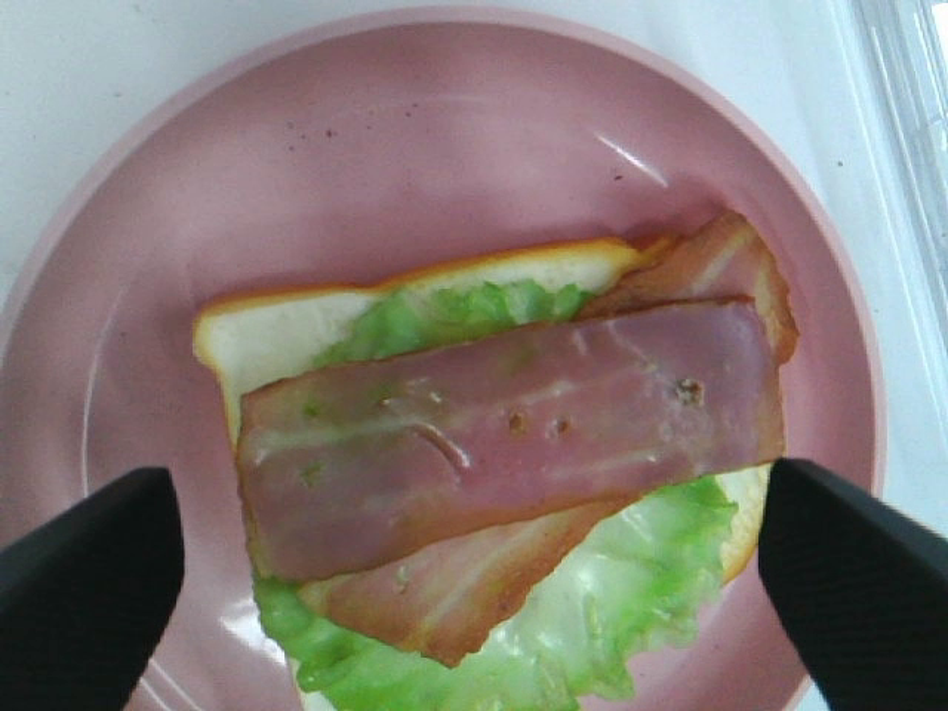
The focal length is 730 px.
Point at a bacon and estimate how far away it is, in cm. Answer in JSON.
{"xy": [371, 462], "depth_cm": 15.5}
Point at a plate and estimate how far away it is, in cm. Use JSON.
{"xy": [374, 147], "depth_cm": 17.3}
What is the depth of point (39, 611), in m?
0.083
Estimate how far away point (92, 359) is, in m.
0.161
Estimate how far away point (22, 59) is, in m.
0.159
